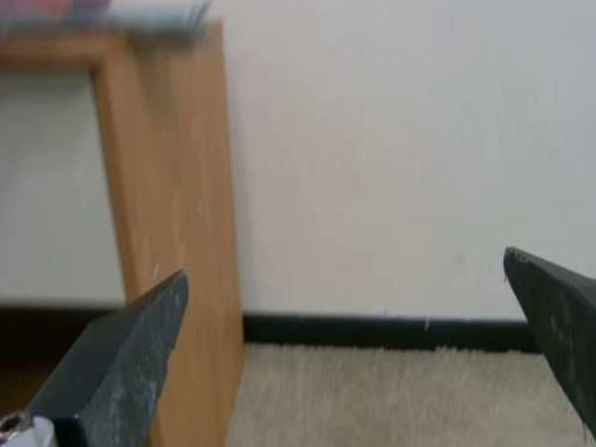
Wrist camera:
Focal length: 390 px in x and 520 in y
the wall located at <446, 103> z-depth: 64.0 cm
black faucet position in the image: not in this picture
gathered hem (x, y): no gathered hem in this image
